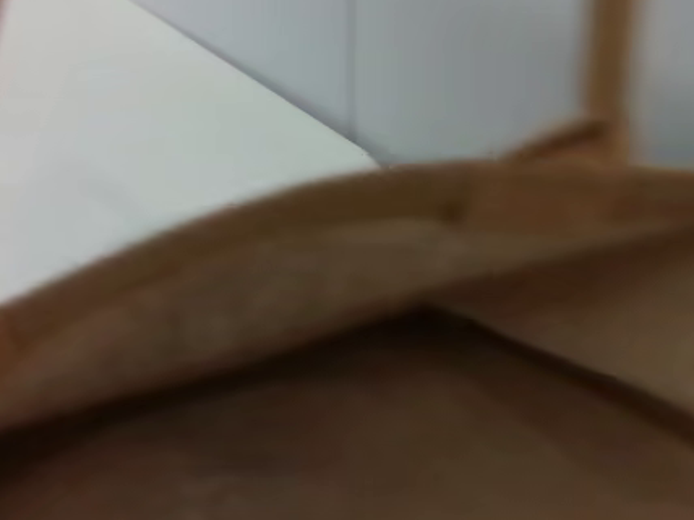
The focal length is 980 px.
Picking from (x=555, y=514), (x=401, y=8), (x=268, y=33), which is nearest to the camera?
(x=555, y=514)

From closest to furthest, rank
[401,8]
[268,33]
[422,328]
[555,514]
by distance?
1. [555,514]
2. [422,328]
3. [401,8]
4. [268,33]

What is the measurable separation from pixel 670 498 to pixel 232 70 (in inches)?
16.85

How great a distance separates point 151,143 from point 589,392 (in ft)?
1.020

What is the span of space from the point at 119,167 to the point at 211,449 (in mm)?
241

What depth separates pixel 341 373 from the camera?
0.397 meters

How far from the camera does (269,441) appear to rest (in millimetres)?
368

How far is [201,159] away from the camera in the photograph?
0.563m

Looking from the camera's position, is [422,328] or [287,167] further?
[287,167]

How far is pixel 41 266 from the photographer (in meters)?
0.474

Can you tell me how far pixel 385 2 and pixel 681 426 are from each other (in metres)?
0.274

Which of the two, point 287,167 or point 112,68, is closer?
point 287,167

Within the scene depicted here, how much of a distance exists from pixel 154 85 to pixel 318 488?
14.58 inches

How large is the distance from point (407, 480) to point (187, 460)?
0.080m

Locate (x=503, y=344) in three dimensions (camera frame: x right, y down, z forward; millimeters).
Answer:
(64, 34, 407)

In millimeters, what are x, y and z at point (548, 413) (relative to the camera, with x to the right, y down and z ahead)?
(75, 57, 373)

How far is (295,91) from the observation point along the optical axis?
62.4cm

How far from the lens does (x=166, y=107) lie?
0.615 meters

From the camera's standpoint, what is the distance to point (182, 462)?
36.0cm

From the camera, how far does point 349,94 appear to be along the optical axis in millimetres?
578

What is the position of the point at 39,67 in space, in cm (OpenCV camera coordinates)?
(-20.9, -13.1, 65.8)

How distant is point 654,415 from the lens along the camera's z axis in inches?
14.31

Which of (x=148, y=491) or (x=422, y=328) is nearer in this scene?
(x=148, y=491)
